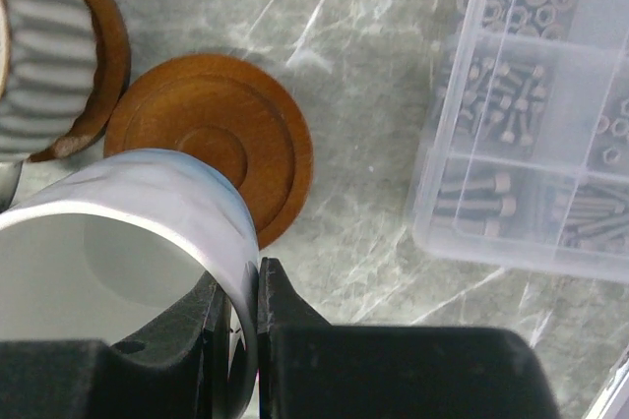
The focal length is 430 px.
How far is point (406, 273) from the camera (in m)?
0.25
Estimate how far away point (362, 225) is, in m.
0.24
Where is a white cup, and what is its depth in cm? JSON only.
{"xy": [85, 260], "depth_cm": 17.2}
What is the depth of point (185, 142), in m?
0.22
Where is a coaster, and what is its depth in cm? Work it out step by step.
Pixel: (207, 107)
Edge pixels: (134, 84), (309, 186)
Size in pixels = sqrt((309 - 134)**2 + (186 - 84)**2) = 203 px
Real size ~ 10.3 cm
Distance from the camera = focal length * real size / size in pixels = 430 * 10.3 / 203 = 21.8 cm
